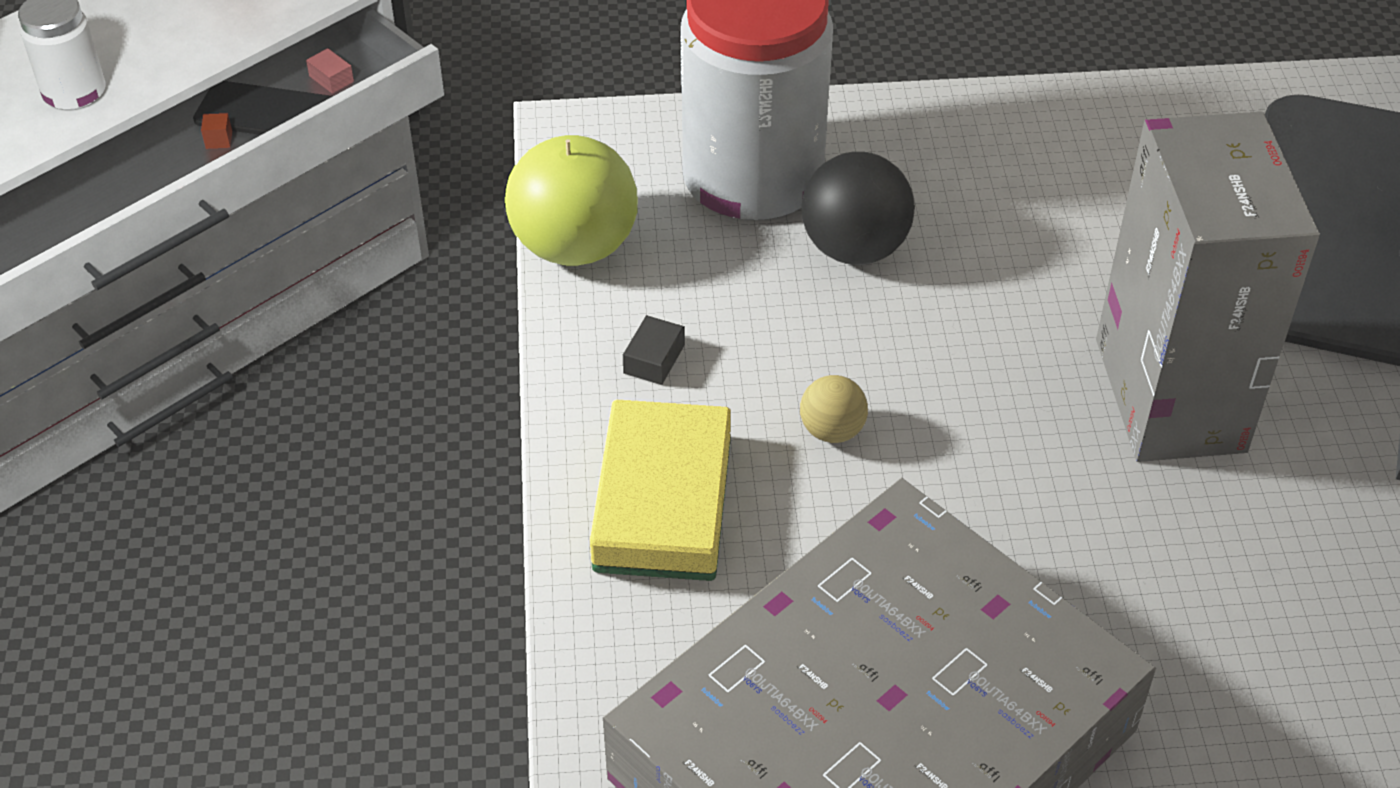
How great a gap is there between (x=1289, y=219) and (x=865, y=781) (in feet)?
1.127

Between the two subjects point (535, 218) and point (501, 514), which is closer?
point (535, 218)

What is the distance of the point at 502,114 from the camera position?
2.652 m

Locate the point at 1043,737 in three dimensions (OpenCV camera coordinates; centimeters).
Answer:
(15.5, 15.5, 86.5)

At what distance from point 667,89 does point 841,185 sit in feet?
5.314

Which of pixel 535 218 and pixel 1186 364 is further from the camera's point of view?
pixel 535 218

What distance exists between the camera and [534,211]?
3.613 ft

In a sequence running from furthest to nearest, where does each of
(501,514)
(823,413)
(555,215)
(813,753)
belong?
1. (501,514)
2. (555,215)
3. (823,413)
4. (813,753)

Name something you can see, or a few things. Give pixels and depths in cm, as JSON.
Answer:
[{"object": "ball", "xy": [858, 208], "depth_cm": 109.9}]

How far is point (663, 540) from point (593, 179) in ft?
0.775

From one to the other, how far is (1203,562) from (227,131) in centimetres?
137.8

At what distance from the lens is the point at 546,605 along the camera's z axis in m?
0.983

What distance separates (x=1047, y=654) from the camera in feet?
2.937

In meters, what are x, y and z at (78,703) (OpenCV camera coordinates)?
(-0.654, 0.326, 2.019)

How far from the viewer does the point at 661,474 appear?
1006 mm

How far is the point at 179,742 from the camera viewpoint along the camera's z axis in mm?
1987

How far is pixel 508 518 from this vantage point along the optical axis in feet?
7.157

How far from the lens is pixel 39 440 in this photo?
7.072 feet
